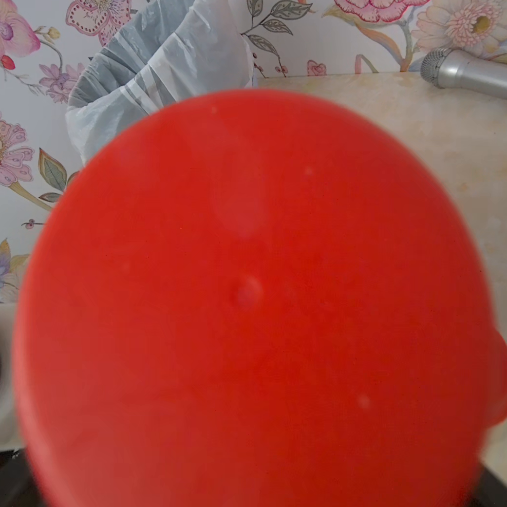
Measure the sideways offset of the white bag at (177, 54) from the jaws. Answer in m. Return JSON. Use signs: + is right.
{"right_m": -0.072}
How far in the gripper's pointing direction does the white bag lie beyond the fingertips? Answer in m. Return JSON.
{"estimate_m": 0.318}
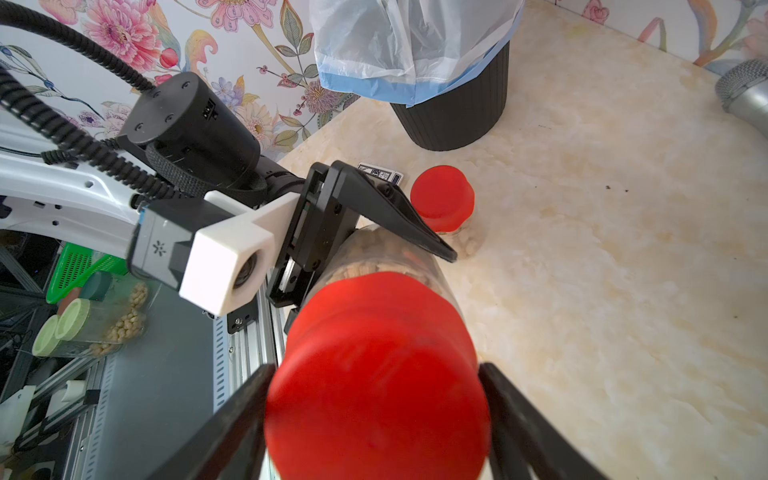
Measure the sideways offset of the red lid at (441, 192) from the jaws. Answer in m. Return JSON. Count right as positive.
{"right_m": 0.071}
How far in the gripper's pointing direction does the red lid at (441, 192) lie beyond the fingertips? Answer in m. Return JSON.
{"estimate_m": 0.223}
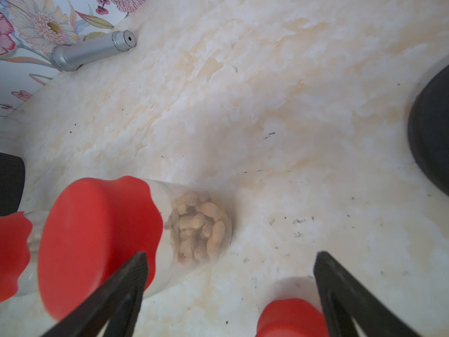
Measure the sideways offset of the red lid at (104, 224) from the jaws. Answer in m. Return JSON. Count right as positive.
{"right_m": -0.060}
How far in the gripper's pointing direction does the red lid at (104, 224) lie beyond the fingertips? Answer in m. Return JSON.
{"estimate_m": 0.005}
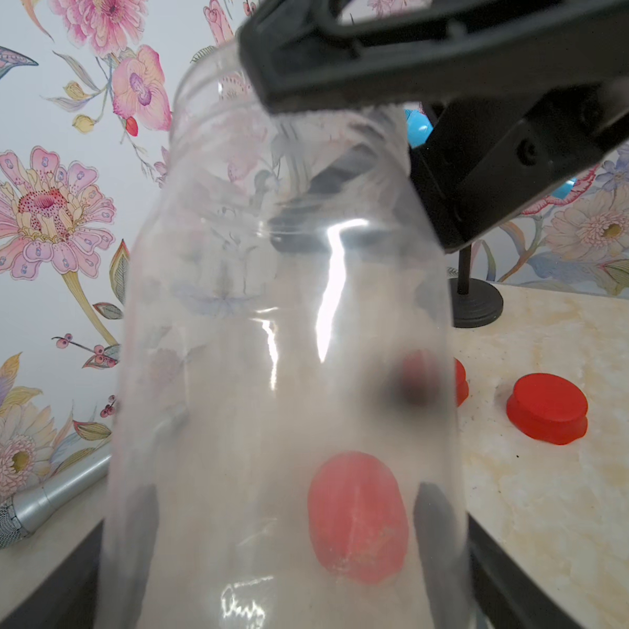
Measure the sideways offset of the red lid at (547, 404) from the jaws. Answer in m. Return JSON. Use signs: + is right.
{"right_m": 0.273}
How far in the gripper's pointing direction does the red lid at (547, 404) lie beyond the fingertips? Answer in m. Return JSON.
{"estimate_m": 0.225}
